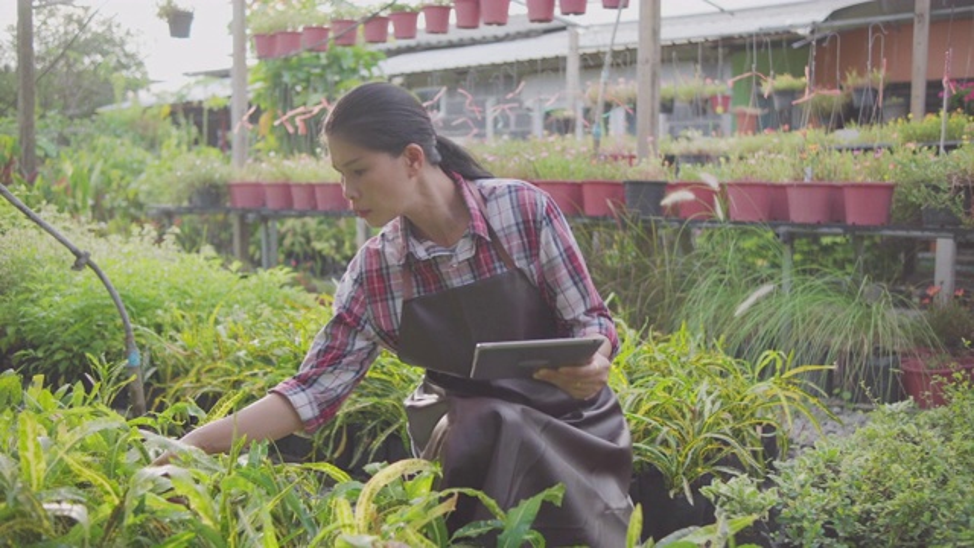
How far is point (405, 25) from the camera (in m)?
8.648
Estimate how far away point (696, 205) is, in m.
5.848
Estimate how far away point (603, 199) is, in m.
6.059
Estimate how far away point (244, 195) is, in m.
8.156
